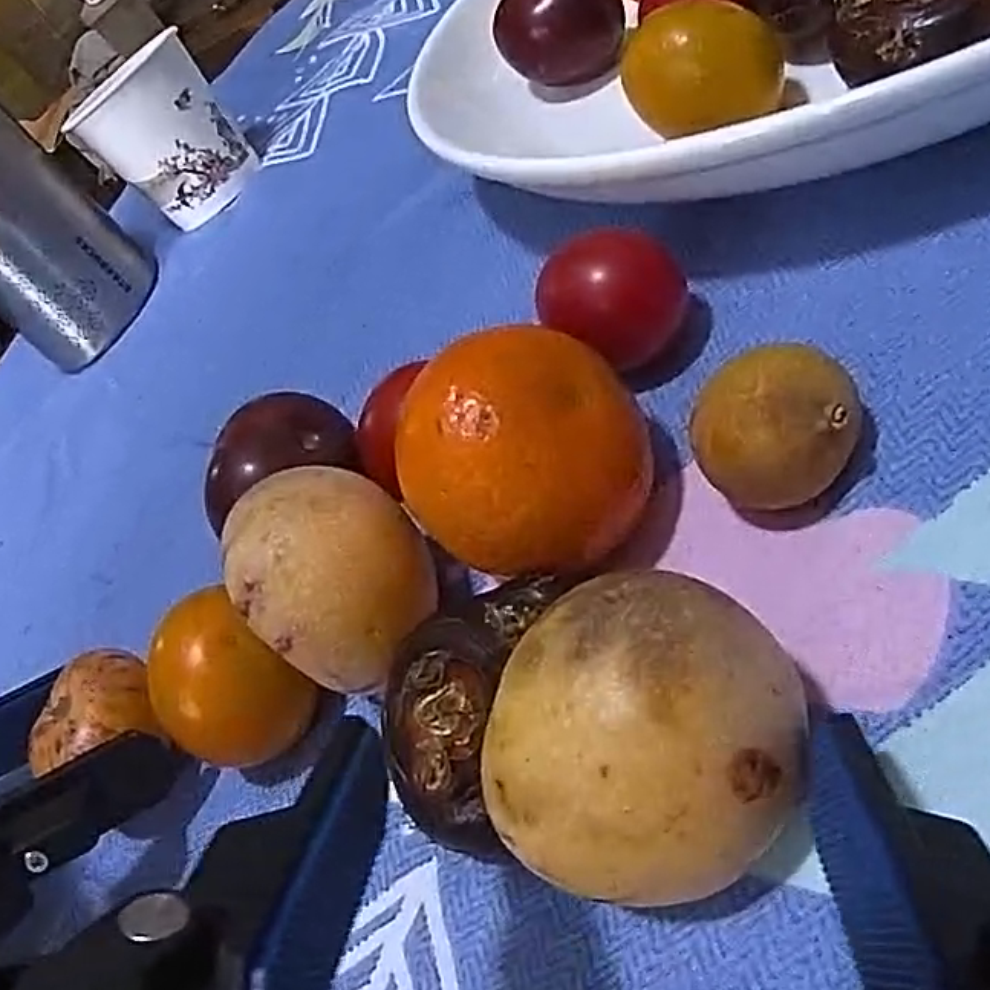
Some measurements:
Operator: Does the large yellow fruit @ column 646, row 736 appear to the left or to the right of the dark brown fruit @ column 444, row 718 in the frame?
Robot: right
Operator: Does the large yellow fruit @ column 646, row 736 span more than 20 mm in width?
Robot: yes
